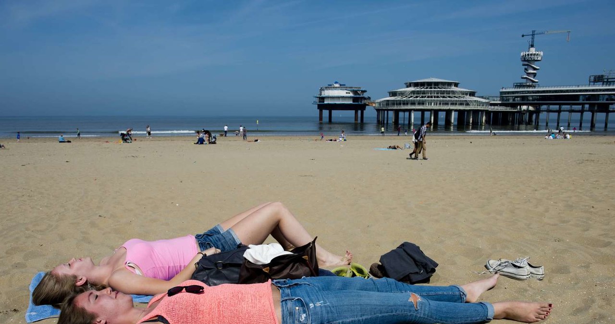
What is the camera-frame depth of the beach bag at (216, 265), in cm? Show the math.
Opposite edges: (191, 278), (247, 247)
Physical size across the line of sight ≈ 41.1 cm
Size in pixels = √((247 - 191)² + (278 - 247)²) = 64 px
Focal length ≈ 380 px
Distance = focal length × physical size / size in pixels = 380 × 41.1 / 64 = 244.0 cm
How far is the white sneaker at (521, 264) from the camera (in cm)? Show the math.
Opposite edges: (499, 270), (544, 270)
Physical size across the line of sight ≈ 35.4 cm
Size in pixels = 544 - 499 = 45 px
Distance = focal length × physical size / size in pixels = 380 × 35.4 / 45 = 298.9 cm
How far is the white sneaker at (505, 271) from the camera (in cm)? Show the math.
Opposite edges: (485, 264), (531, 273)
Physical size across the line of sight ≈ 36.5 cm
Size in pixels = √((531 - 485)² + (273 - 264)²) = 47 px
Distance = focal length × physical size / size in pixels = 380 × 36.5 / 47 = 295.1 cm
